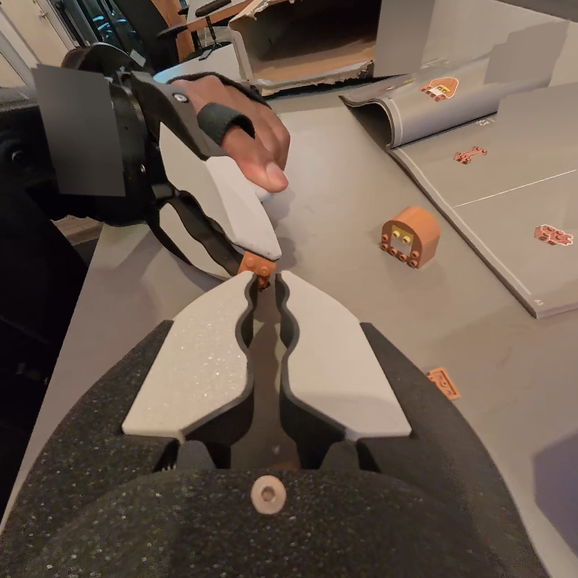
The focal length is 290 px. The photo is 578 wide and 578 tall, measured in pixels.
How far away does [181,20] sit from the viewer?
7.111 ft

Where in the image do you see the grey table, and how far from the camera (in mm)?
(333,182), 276 mm

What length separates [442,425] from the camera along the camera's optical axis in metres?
0.068

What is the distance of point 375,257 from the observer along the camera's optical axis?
21.5 centimetres

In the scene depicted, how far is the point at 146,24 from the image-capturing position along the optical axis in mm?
1686

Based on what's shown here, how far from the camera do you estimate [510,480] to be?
0.129 metres

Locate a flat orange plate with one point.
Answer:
(443, 383)

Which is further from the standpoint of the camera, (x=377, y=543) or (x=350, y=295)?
(x=350, y=295)

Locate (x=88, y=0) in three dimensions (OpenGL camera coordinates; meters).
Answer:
(-1.624, 2.311, -2.251)

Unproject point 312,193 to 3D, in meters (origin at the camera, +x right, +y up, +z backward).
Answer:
(0.020, 0.088, -0.273)

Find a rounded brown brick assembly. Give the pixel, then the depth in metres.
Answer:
(410, 236), 0.188 metres

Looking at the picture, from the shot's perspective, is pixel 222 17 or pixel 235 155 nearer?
pixel 235 155

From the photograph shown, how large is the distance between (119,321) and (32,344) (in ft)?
0.218

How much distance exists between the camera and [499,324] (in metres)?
0.169

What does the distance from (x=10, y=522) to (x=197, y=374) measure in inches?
1.62

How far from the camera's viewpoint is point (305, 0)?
1.880 feet

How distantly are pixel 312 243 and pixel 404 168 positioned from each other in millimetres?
112

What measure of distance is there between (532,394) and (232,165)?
18.1 cm

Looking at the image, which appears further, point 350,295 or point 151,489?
point 350,295

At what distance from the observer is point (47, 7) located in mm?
2856

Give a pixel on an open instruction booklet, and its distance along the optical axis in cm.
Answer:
[519,193], 21.8 cm

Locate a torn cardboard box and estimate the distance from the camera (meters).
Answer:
(303, 44), 0.517 meters
